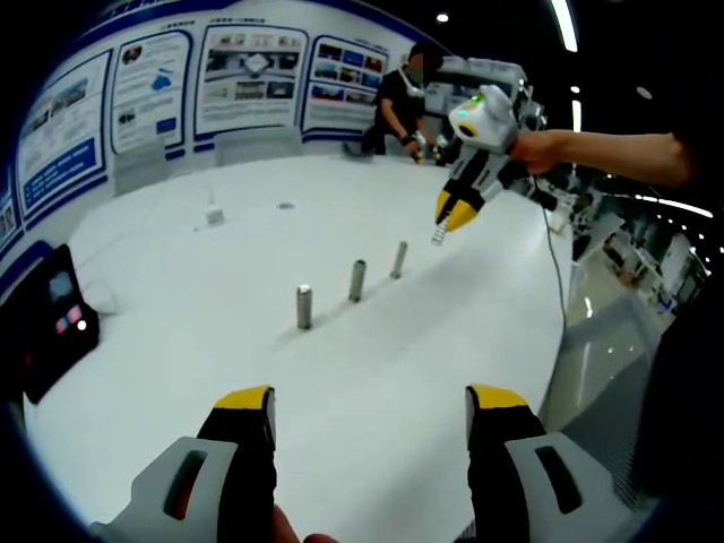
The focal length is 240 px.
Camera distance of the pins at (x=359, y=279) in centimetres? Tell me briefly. Around 28.4 cm.
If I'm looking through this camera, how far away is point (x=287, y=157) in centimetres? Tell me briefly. 97.3 cm or so.
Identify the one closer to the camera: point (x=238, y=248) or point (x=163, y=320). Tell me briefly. point (x=163, y=320)
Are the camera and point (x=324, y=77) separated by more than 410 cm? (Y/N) N
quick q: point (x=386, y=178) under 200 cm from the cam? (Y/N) Y
